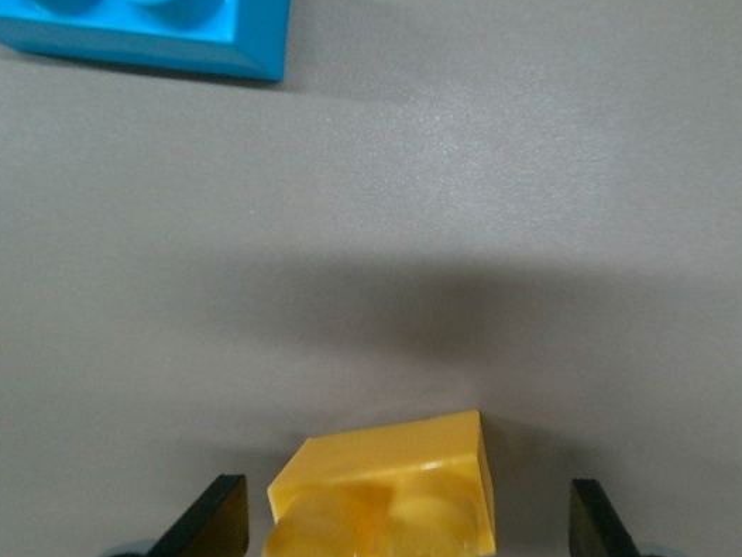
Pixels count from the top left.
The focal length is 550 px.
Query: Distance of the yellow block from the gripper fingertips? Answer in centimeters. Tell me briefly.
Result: Looks like 1.1 centimeters.
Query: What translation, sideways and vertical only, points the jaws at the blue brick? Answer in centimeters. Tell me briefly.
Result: Correction is 8.0 centimeters left and 13.8 centimeters up.
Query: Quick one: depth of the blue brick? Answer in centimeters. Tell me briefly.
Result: Depth: 14.3 centimeters.
